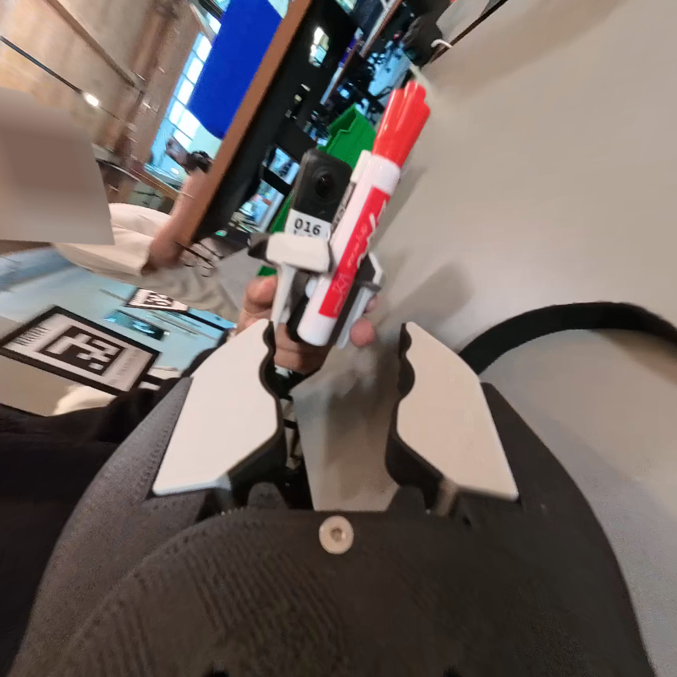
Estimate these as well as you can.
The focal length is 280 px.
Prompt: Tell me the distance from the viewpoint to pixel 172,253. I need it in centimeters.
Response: ~79.7 cm.

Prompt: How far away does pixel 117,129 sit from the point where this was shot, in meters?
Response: ~4.693 m.

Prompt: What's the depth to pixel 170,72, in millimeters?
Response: ~4670 mm.

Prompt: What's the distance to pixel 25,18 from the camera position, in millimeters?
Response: ~2749 mm.

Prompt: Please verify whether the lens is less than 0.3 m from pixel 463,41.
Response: No.

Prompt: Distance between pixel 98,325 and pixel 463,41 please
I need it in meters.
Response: ~1.125 m.

